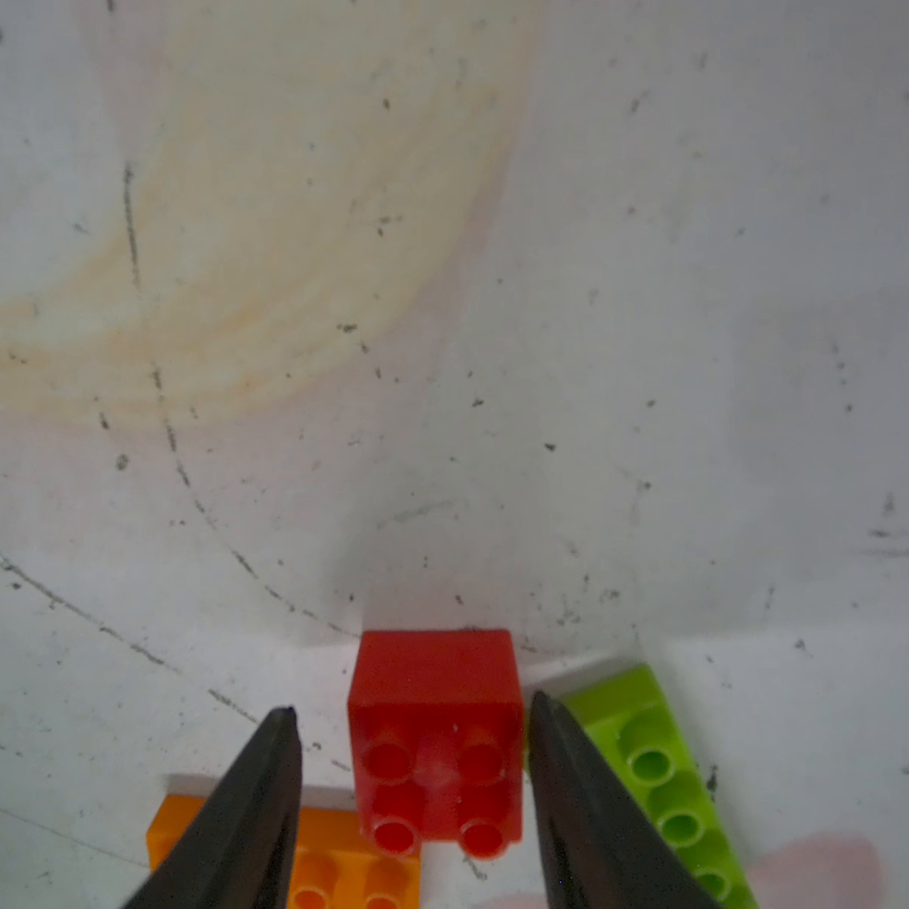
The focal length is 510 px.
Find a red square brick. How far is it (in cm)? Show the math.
Location: (435, 757)
Opposite edges: (351, 745), (523, 745)
Size in the image = 523 - 351 = 172 px
Physical size ≈ 3.0 cm
Distance = focal length · physical size / size in the image = 510 · 3.0 / 172 = 8.9 cm
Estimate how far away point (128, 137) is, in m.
0.086
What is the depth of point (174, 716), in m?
0.119
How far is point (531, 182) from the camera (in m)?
0.084
